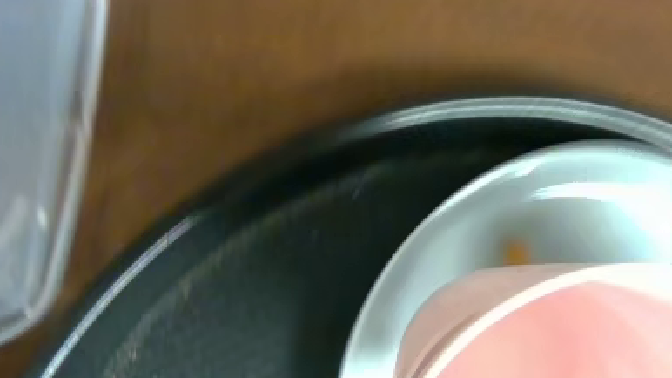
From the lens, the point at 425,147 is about 20.0 cm away.
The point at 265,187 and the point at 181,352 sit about 6.2 cm from each other.
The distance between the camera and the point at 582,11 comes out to 22.8 cm.
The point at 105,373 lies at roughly 18.4 cm from the camera.
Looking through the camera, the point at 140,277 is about 17.9 cm away.
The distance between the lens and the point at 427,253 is 19.0 cm.
